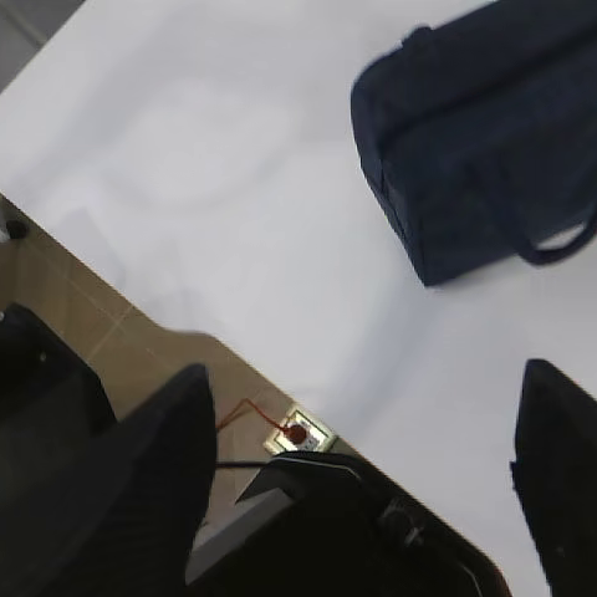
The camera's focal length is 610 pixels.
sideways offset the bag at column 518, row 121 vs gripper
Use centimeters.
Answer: 10.4 cm right, more or less.
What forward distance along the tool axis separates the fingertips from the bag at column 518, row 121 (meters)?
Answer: I'd say 0.290 m.
